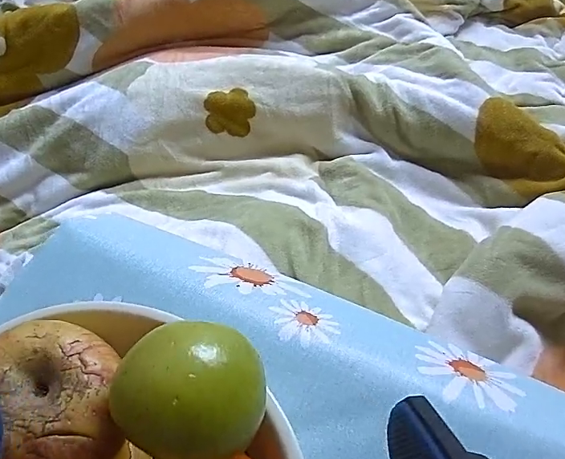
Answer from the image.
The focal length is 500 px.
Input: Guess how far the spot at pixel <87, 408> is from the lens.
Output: 15.5 centimeters.
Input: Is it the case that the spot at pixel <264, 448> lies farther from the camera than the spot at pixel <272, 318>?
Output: No.
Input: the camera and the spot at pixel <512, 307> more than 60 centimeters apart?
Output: No.
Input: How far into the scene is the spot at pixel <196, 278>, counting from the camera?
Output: 26.2 centimeters.
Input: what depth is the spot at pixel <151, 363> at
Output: 15.2 centimeters.
